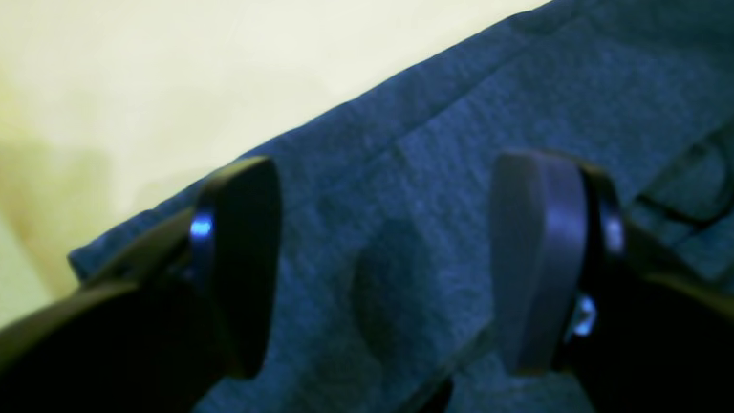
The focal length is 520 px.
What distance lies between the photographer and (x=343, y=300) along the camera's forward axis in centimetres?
15.5

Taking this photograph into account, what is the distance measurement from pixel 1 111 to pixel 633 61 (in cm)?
21.4

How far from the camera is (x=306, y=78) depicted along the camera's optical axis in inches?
6.57

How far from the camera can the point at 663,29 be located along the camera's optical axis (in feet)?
0.704

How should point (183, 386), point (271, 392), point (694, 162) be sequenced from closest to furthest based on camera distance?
point (183, 386) < point (271, 392) < point (694, 162)

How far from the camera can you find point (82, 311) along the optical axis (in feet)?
0.216

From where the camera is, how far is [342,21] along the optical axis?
0.174 metres

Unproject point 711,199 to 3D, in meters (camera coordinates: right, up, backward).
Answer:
(0.138, 0.003, -0.200)

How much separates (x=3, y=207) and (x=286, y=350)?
8.2cm

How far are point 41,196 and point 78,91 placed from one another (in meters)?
0.030

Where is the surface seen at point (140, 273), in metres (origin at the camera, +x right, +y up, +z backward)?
(-0.033, -0.010, -0.078)

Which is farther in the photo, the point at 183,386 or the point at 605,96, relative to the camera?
the point at 605,96

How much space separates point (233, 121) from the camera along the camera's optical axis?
158 mm

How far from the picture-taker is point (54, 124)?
0.477ft

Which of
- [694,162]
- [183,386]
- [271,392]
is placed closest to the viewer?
[183,386]

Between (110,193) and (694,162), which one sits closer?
(110,193)

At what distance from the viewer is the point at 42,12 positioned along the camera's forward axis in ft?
0.489

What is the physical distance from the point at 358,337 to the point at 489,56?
0.108m

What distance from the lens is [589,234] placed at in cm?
8.1

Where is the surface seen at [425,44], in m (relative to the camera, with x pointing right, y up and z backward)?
(0.021, 0.057, -0.183)

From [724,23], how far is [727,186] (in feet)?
0.261

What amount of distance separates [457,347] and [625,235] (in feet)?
0.298
